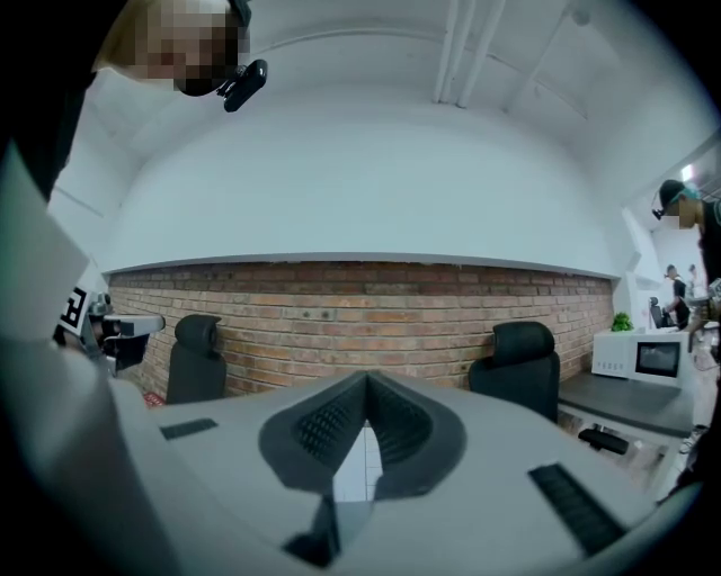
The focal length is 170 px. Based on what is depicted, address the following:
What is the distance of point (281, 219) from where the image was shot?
645 millimetres

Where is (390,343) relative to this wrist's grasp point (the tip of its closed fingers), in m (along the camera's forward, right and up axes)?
(0.574, 0.106, -0.188)

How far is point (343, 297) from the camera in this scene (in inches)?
28.43

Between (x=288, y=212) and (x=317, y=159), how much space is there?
33.9 centimetres

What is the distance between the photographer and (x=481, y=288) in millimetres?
730

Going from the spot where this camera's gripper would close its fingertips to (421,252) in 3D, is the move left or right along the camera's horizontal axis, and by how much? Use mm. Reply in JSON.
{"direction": "right", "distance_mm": 214}

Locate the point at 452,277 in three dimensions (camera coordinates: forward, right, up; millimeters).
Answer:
(741, 399, 39)

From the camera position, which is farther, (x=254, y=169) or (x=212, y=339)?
(x=254, y=169)

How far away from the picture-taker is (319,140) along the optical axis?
0.754m

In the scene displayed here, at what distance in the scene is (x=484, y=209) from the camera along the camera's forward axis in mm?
661

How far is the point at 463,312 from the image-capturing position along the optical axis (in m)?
0.707

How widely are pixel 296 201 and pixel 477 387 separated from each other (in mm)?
1069

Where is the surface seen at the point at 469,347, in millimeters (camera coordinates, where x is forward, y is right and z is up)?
(673, 461, -277)

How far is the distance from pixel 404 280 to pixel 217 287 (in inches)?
37.64

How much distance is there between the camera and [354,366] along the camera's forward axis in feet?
2.165

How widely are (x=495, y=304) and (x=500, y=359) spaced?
0.276 meters

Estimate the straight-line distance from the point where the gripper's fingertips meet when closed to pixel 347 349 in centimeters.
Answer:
61.1

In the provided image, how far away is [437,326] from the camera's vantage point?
2.278 ft

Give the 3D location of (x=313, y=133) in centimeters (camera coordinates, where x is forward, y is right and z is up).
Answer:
(77.0, -30.8, 89.2)

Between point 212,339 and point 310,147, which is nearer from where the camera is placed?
point 212,339

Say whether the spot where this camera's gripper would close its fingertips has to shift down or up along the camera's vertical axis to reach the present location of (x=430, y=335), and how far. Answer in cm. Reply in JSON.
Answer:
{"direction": "down", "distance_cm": 16.2}

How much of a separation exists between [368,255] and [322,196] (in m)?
0.334

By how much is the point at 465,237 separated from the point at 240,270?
3.494ft

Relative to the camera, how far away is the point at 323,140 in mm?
753
